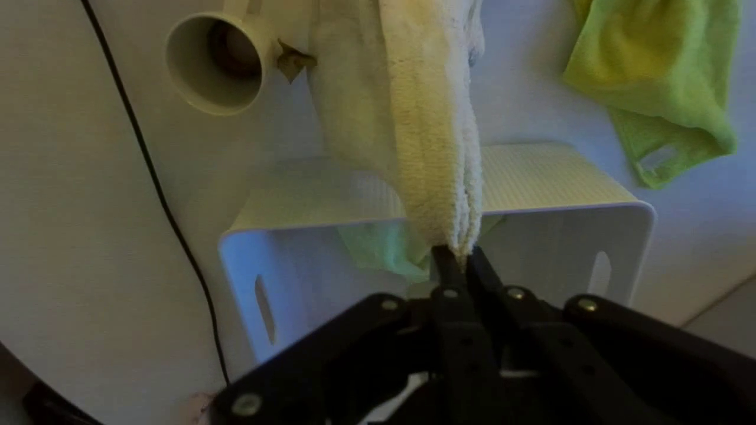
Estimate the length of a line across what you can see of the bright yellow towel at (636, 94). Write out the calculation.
Physical span ≈ 14.3 cm
Edge pixels: (583, 94), (727, 94)
Apparent span = 727 - 583 = 144 px
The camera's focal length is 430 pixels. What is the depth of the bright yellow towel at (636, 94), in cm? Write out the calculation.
Distance = focal length * physical span / apparent span = 430 * 14.3 / 144 = 42.7 cm
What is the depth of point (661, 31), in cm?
40.2
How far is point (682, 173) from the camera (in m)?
0.520
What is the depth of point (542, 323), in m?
0.106
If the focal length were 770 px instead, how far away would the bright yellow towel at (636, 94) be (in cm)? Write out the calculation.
Distance = focal length * physical span / apparent span = 770 * 14.3 / 144 = 76.5 cm
